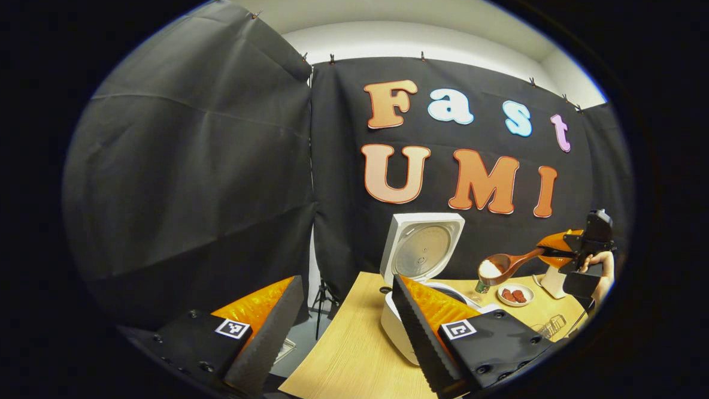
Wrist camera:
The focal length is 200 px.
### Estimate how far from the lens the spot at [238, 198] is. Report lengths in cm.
51.5 centimeters

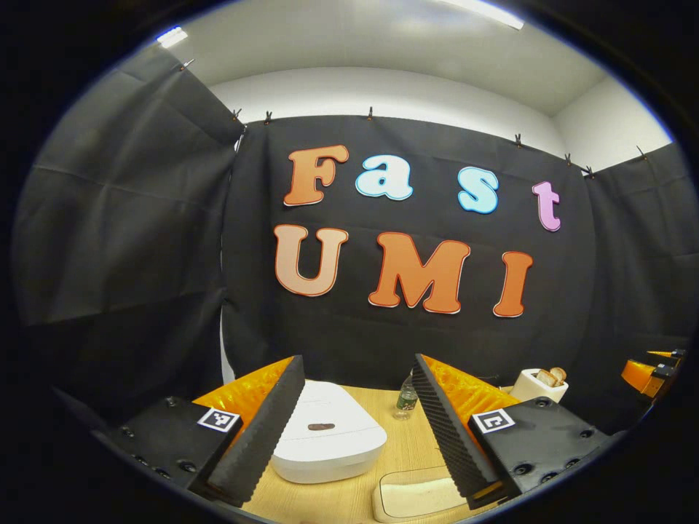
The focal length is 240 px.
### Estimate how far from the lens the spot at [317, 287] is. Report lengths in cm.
90.9 centimeters

